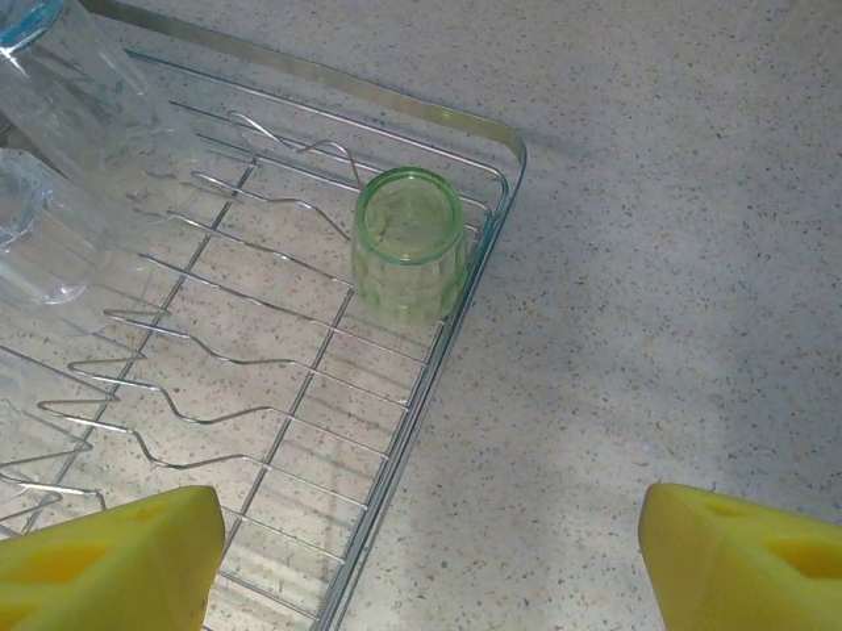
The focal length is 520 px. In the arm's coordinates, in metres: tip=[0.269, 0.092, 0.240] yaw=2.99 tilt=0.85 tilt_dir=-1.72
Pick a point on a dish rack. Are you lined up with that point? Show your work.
Dish rack: pixel (244, 377)
Where the gripper would land, going straight down: (433, 526)
Gap right in the picture ≈ -0.123 m
Gap up in the picture ≈ 0.092 m
Picture right, in the arm's axes = (cos(yaw), sin(yaw)) = (cos(2.99), sin(2.99)) = (-0.989, 0.151)
Picture up, in the arm's axes = (-sin(yaw), cos(yaw)) = (-0.151, -0.989)
Move = gap right * picture right + gap up * picture up = -0.123 * (-0.989, 0.151) + 0.092 * (-0.151, -0.989) = (0.108, -0.110) m
Target = tip + move = (0.269, 0.092) + (0.108, -0.110) = (0.377, -0.018) m
Distance to move = sqrt(0.108^2 + (-0.110)^2) = 0.154 m
Lined up (within 0.02 m)? 0.154 >= 0.02, so no
